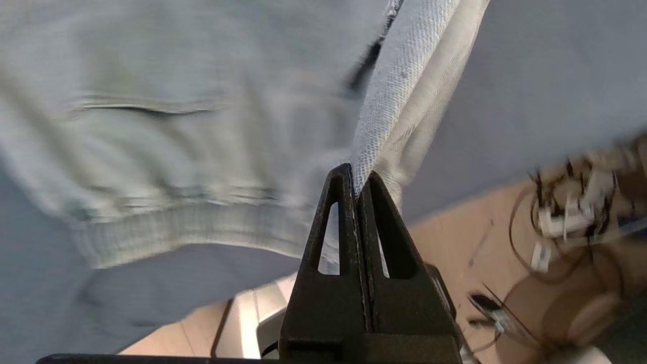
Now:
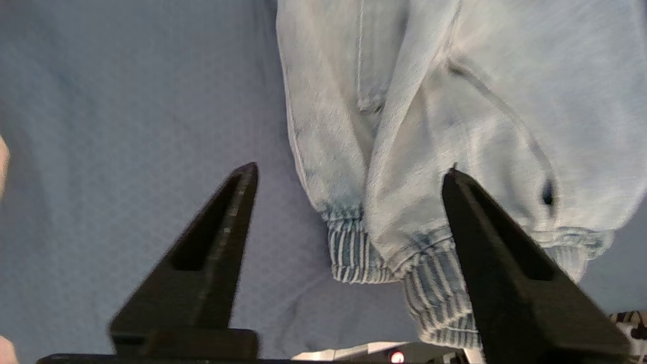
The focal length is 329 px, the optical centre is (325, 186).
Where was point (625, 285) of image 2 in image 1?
[405, 193]
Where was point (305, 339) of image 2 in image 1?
[118, 323]
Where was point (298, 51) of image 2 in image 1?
out of view
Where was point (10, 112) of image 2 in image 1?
out of view
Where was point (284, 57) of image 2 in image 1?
out of view
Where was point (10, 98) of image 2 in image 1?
out of view
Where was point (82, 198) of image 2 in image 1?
out of view
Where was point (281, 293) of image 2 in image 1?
[70, 295]
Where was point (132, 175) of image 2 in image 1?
out of view
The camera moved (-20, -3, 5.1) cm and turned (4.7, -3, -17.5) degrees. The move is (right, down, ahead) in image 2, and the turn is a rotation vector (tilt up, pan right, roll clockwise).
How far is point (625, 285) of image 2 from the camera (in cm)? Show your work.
Same point in image 1: (405, 193)
Lens distortion: small
Without the rotation = (405, 193) rotated by (-4.7, 3, 17.5) degrees = (414, 247)
Shift in x = 414 - 625 = -211 px
Pixels from centre = 414 - 325 = 89 px
Depth = (focal length × move right - pixels from centre × move ahead) / shift = (329 × (-20) - 89 × 5.1) / (-211) = (-6580 - 453.9) / (-211) = -7033.9 / (-211) = 33.3 cm
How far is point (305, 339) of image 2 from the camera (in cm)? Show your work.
Same point in image 1: (118, 323)
Lens distortion: small
Without the rotation = (118, 323) rotated by (-4.7, 3, 17.5) degrees = (100, 283)
Shift in x = 100 - 305 = -205 px
Pixels from centre = 100 - 325 = -225 px
Depth = (focal length × move right - pixels from centre × move ahead) / shift = (329 × (-20) - (-225) × 5.1) / (-205) = (-6580 - (-1147.5)) / (-205) = -5432.5 / (-205) = 26.5 cm
